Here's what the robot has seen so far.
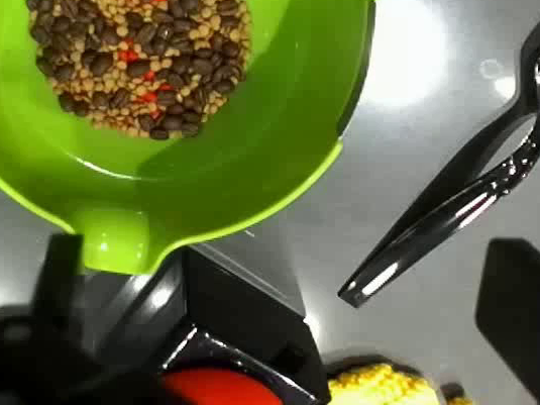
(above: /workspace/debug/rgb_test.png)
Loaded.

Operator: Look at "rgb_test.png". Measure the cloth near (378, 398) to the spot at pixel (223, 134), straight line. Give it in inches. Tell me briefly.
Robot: It comes to 7.8 in.
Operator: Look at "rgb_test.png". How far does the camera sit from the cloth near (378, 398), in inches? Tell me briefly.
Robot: 18.8 in.
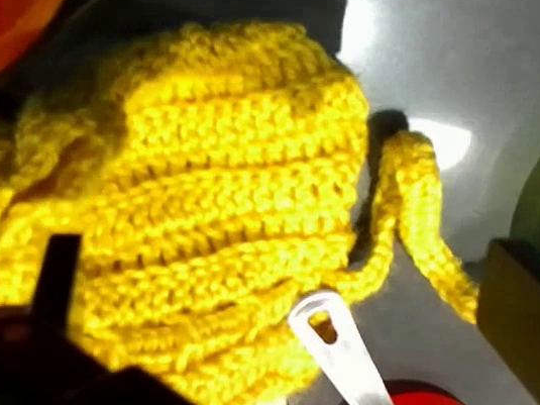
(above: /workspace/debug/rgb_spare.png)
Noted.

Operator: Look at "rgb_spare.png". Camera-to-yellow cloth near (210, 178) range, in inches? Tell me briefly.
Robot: 9.9 in from the camera.
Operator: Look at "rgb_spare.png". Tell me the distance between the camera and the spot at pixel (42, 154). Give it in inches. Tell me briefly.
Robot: The depth is 9.2 in.
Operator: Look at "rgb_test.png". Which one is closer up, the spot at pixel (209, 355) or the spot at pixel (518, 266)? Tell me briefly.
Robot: Pretty sure it's the spot at pixel (518, 266).
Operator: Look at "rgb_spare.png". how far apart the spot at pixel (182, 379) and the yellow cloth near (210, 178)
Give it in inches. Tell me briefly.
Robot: They're about 2.7 in apart.
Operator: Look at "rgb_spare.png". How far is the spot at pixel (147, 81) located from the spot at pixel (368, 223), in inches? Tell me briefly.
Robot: Just about 4.0 in.
